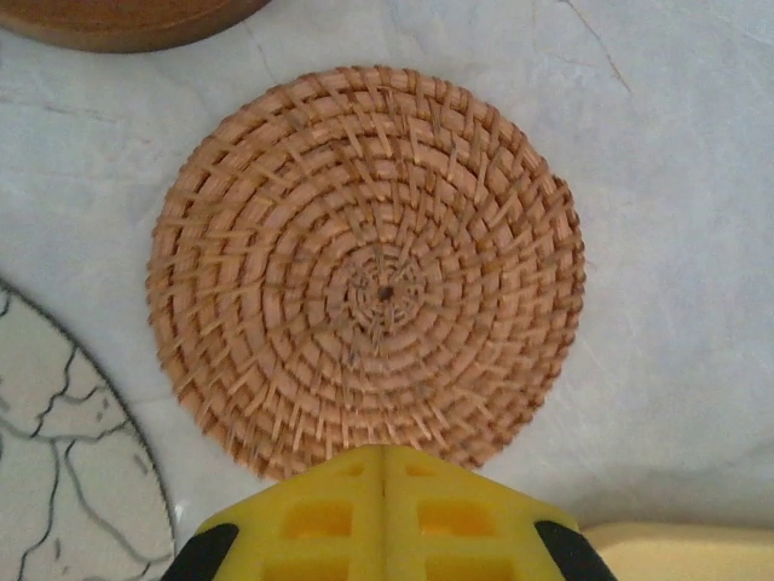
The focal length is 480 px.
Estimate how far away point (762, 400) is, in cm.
14.4
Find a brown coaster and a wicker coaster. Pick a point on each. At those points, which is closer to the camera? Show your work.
Brown coaster: pixel (85, 24), depth ≈ 9.3 cm
Wicker coaster: pixel (367, 279), depth ≈ 11.5 cm
Comparison: 9.3 < 11.5
Closer to the camera: brown coaster
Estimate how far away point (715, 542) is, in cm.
13.6
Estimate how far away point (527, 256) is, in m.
0.120
